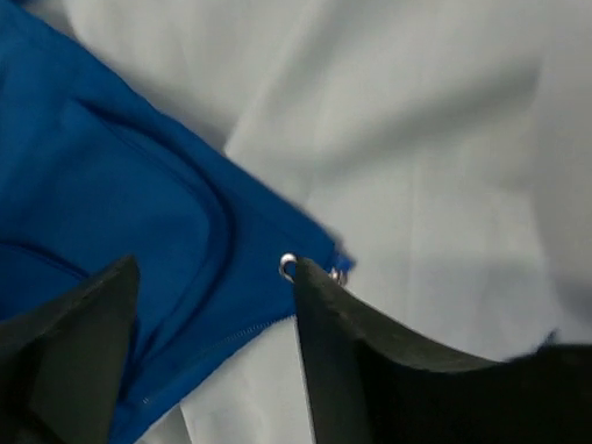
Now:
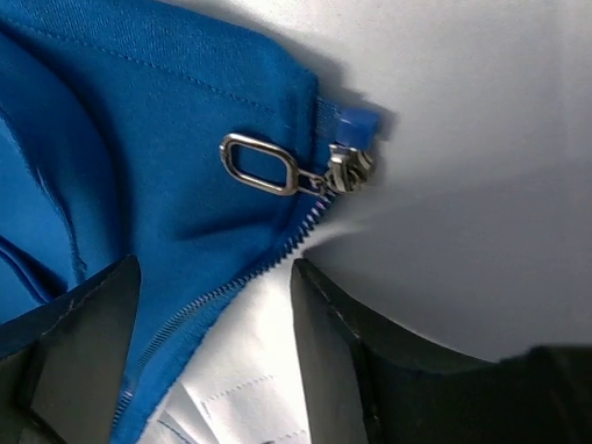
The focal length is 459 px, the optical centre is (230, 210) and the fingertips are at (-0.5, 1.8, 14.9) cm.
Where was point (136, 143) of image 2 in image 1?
[243, 248]
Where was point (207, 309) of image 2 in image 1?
[237, 343]
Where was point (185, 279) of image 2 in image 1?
[231, 323]
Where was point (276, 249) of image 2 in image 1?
[290, 309]
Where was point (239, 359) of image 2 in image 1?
[225, 390]
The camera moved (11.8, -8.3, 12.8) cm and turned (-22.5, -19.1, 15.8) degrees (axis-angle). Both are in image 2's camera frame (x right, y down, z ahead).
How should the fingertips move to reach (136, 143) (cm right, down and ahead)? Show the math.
Match in image 1: (243, 248)
Lens distortion: small
Without the rotation = (243, 248) rotated by (22.5, 19.1, -15.8) degrees = (393, 30)
Shift in x = 393 - 136 = 257 px
Pixels from centre = 393 - 230 = 163 px
Depth = (focal length · move right - pixels from centre · move ahead) / shift = (459 · 11.8 - 163 · 12.8) / 257 = (5416.2 - 2086.4) / 257 = 3329.8 / 257 = 13.0 cm
Right of the camera = (x - centre x) · depth / focal length = (136 - 230) · 13.0 / 459 = -2.7 cm
Down from the camera = (y - centre y) · depth / focal length = (143 - 210) · 13.0 / 459 = -1.9 cm
Offset = (right, down, depth) - fingertips = (-2.7, -1.9, 13.0) - (-0.5, 1.8, 14.9) = (-2.2, -3.7, -1.9) cm
Between the fingers? no
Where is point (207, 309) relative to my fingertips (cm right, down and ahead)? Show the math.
Match in image 1: (237, 343)
Lens distortion: small
Without the rotation = (237, 343) rotated by (22.5, 19.1, -15.8) degrees = (407, 133)
Shift in x = 407 - 207 = 200 px
Pixels from centre = 407 - 230 = 177 px
Depth = (focal length · move right - pixels from centre · move ahead) / shift = (459 · 11.8 - 177 · 12.8) / 200 = (5416.2 - 2265.6) / 200 = 3150.6 / 200 = 15.8 cm
Right of the camera = (x - centre x) · depth / focal length = (207 - 230) · 15.8 / 459 = -0.8 cm
Down from the camera = (y - centre y) · depth / focal length = (309 - 210) · 15.8 / 459 = 3.4 cm
Offset = (right, down, depth) - fingertips = (-0.8, 3.4, 15.8) - (-0.5, 1.8, 14.9) = (-0.3, 1.6, 0.9) cm
Between the fingers? maybe
